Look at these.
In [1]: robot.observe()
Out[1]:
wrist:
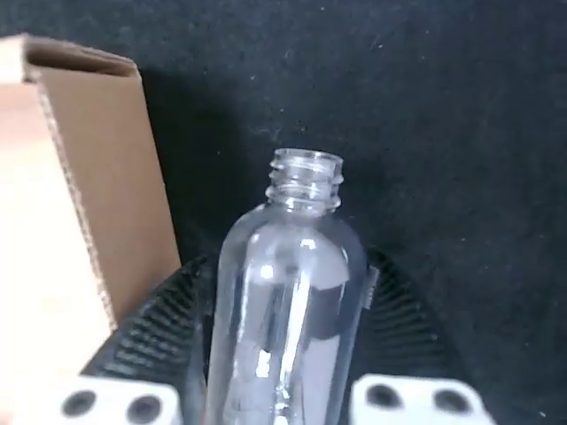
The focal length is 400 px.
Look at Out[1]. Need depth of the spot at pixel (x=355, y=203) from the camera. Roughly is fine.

12 centimeters

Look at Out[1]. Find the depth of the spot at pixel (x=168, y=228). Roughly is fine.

13 centimeters

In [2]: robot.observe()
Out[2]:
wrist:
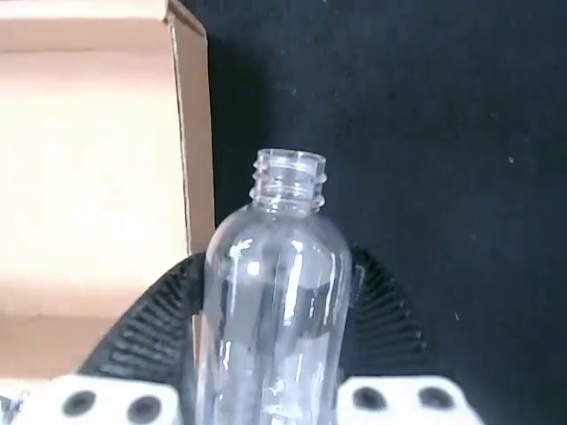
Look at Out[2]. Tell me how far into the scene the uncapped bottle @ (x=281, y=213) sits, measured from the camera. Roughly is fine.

12 centimeters

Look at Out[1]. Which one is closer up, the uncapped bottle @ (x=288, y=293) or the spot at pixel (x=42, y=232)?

the uncapped bottle @ (x=288, y=293)

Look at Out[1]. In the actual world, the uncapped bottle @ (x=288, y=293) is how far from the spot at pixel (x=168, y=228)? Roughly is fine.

5 centimeters

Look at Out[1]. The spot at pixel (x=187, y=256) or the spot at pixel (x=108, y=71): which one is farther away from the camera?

the spot at pixel (x=187, y=256)

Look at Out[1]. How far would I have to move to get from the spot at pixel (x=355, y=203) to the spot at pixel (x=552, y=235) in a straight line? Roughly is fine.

6 centimeters

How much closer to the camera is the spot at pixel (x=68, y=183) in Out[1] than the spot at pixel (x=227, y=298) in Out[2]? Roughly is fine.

3 centimeters

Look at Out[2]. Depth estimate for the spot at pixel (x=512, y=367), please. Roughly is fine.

20 centimeters

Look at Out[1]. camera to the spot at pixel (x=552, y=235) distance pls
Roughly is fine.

12 centimeters

